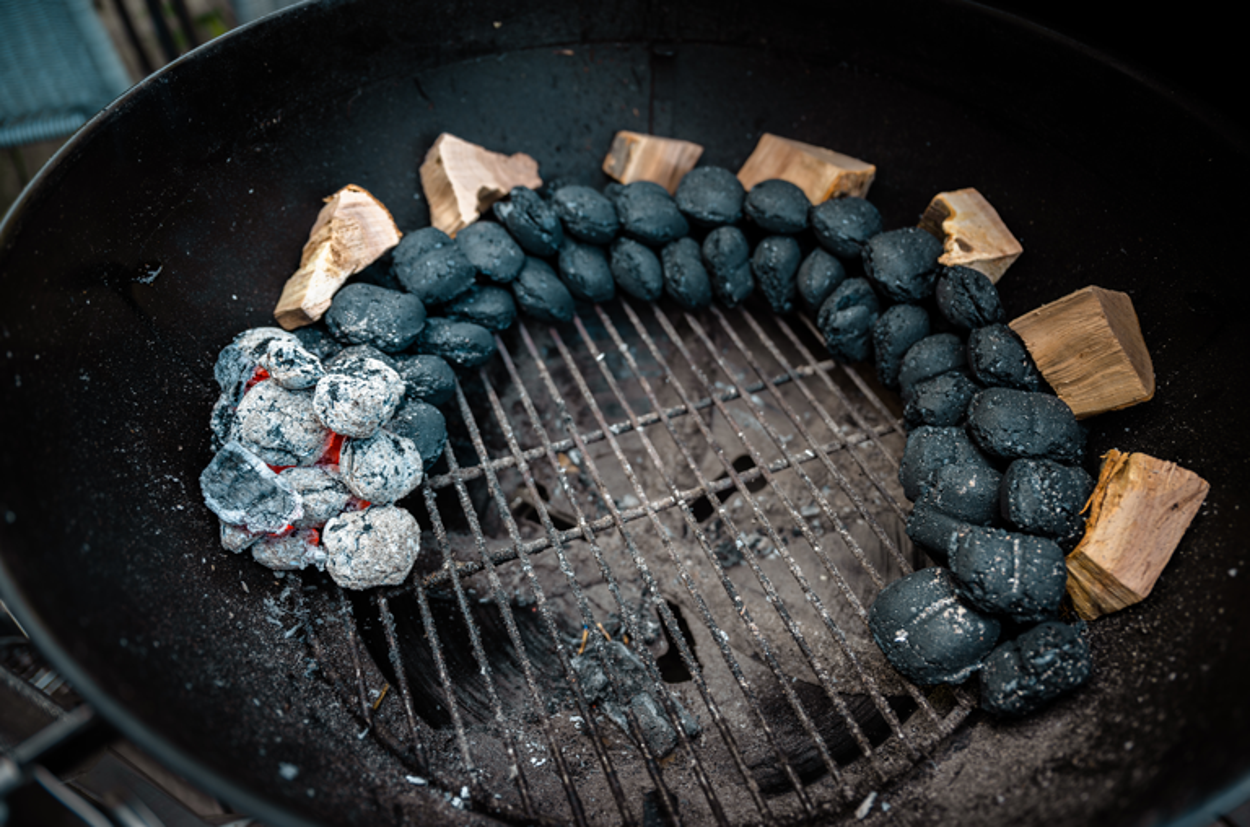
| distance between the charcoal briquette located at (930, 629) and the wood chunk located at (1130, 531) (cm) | 9.6 |
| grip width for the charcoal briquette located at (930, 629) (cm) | 5.5 |
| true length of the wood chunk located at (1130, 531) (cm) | 7.7 |
